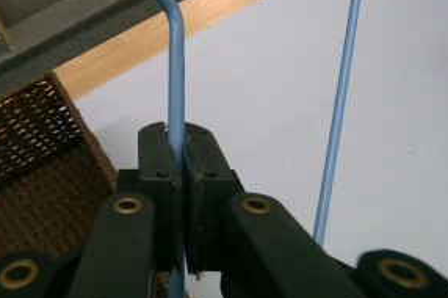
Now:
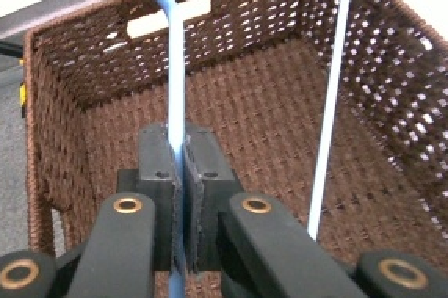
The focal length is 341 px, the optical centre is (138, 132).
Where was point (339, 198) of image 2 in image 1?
hidden
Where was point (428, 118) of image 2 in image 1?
hidden
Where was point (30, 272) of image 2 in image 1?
on the gripper
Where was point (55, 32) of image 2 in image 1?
out of view
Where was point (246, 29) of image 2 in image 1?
[37, 144]
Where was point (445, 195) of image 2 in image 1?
hidden
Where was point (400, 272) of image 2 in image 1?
on the gripper
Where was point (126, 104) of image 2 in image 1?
out of view
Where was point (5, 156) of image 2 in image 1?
out of view
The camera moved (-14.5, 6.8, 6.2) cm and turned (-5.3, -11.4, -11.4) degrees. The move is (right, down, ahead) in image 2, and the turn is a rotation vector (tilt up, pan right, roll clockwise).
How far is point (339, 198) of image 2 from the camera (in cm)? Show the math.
Same point in image 1: hidden, so can't triangulate
Depth ≈ 27.4 cm
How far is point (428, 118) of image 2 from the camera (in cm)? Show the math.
Same point in image 1: hidden, so can't triangulate
Depth ≈ 22.3 cm
